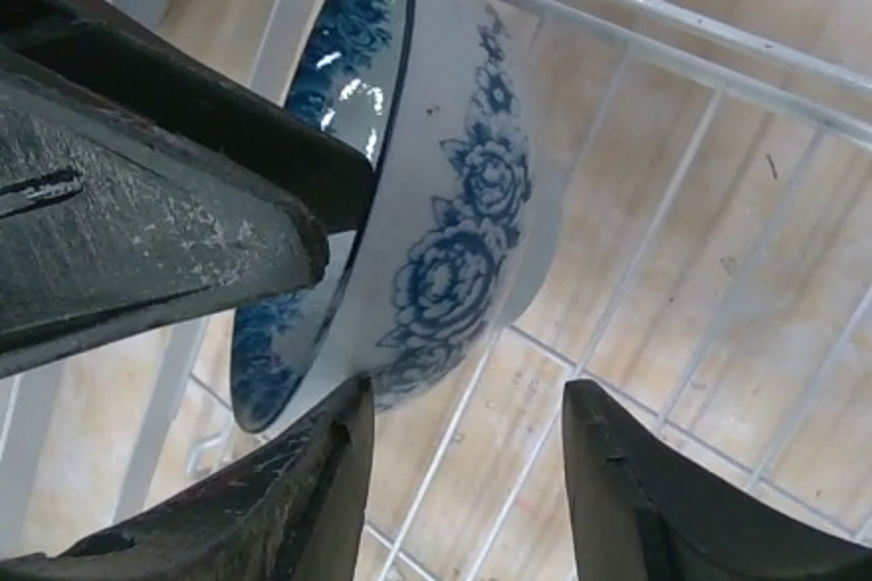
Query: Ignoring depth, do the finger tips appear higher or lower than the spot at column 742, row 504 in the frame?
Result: Higher.
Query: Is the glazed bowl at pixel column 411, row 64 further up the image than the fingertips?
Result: Yes.
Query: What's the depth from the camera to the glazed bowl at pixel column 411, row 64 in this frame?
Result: Approximately 12.7 cm.
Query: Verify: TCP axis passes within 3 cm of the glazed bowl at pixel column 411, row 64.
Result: No.
